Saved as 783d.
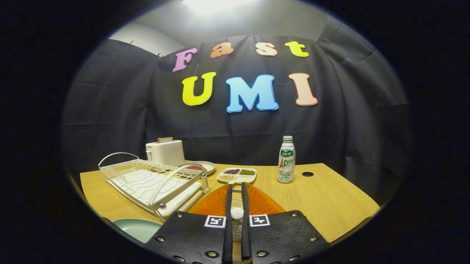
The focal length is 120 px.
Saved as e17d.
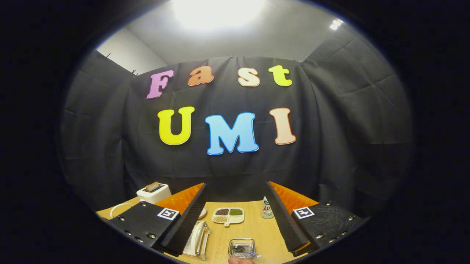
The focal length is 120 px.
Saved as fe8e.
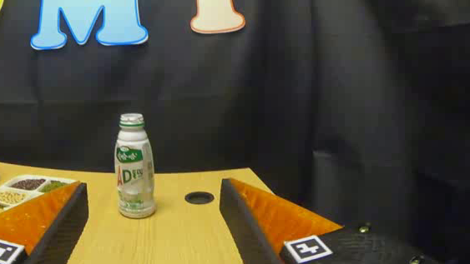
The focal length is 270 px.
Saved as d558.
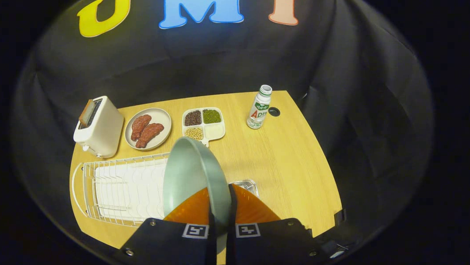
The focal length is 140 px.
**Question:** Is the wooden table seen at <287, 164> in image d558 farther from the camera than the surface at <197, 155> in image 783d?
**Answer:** No.

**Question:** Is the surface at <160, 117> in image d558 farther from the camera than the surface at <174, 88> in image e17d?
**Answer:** No.

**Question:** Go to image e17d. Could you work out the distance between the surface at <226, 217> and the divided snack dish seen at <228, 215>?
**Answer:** 1.9 centimetres.

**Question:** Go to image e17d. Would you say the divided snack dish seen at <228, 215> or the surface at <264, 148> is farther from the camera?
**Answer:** The surface at <264, 148>.

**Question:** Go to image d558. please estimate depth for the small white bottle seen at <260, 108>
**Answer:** 44.2 centimetres.

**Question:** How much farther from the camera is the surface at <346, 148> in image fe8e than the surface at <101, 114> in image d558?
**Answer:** 34.7 centimetres.

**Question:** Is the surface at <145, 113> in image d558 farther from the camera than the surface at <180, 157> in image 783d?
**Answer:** No.

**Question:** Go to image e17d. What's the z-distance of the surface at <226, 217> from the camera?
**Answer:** 44.7 centimetres.

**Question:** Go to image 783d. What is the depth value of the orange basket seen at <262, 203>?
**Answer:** 9.0 centimetres.

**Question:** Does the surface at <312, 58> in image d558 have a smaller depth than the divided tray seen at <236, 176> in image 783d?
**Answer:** No.

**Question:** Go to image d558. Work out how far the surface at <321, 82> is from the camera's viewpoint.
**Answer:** 69.0 centimetres.

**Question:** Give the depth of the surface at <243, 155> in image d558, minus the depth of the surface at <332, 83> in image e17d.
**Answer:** -11.0 centimetres.

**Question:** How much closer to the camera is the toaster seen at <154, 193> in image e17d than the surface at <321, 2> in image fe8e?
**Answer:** 26.8 centimetres.

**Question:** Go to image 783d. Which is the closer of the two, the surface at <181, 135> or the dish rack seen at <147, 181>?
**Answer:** The dish rack seen at <147, 181>.

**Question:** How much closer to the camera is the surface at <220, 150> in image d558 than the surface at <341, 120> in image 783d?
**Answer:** 9.4 centimetres.

